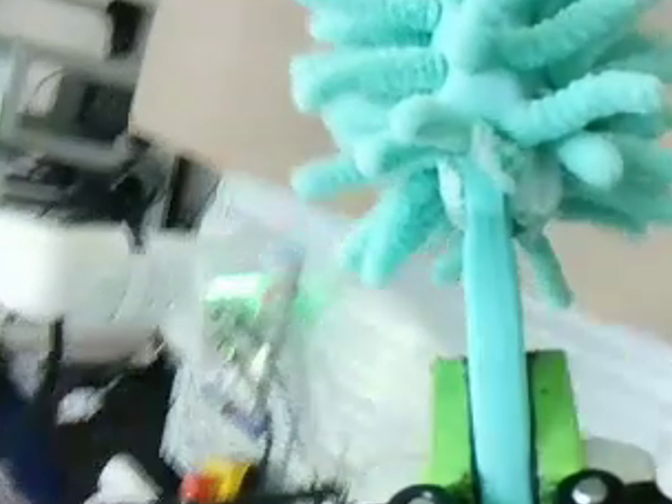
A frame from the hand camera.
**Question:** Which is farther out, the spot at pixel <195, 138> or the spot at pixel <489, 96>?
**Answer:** The spot at pixel <195, 138>, it's more distant.

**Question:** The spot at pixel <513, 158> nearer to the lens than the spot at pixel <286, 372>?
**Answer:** Yes

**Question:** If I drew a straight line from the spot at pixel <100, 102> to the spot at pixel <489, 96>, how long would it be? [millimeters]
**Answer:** I get 3019 mm.

